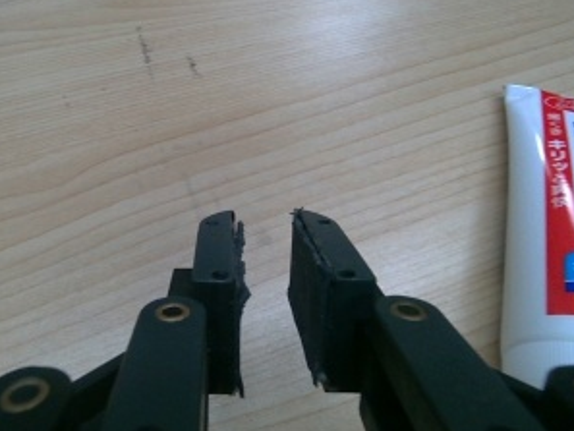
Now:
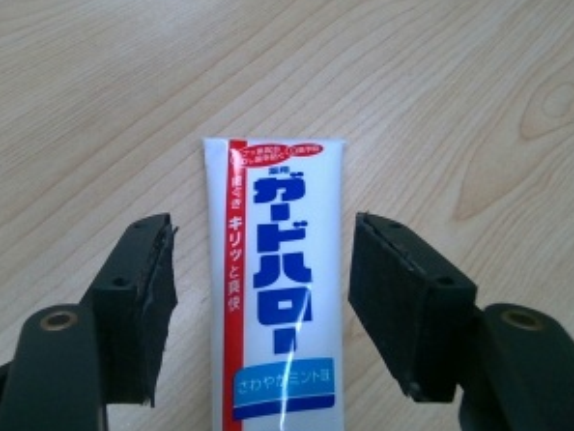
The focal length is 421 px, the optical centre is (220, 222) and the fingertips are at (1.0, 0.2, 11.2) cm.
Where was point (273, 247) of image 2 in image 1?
out of view
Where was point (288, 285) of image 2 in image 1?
out of view
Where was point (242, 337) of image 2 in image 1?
out of view
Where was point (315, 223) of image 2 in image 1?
out of view
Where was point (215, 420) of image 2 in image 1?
[524, 290]
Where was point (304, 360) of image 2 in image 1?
out of view
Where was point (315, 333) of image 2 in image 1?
out of view
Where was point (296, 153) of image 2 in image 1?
out of view
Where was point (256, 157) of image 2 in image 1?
[573, 106]
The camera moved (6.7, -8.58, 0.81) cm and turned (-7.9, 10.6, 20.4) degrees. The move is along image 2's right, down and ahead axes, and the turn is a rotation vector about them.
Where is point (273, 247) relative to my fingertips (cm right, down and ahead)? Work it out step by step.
In image 1: out of view, so can't triangulate
Depth ≈ 14.8 cm
Right of the camera = (x - centre x) * depth / focal length = (273 - 220) * 14.8 / 421 = 1.9 cm
Down from the camera = (y - centre y) * depth / focal length = (247 - 222) * 14.8 / 421 = 0.9 cm
From the fingertips = (right, down, depth) - fingertips = (1.9, 0.9, 14.8) - (1.0, 0.2, 11.2) = (0.9, 0.7, 3.6) cm
If I closed now, would that point be between the fingertips? no
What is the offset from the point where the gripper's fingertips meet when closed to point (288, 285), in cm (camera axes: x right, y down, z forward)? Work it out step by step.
In image 1: out of view, so can't triangulate
Depth ≈ 13.9 cm
Right of the camera = (x - centre x) * depth / focal length = (288 - 220) * 13.9 / 421 = 2.2 cm
Down from the camera = (y - centre y) * depth / focal length = (285 - 222) * 13.9 / 421 = 2.1 cm
From the fingertips = (right, down, depth) - fingertips = (2.2, 2.1, 13.9) - (1.0, 0.2, 11.2) = (1.2, 1.9, 2.7) cm
If I closed now, would that point be between the fingertips? no
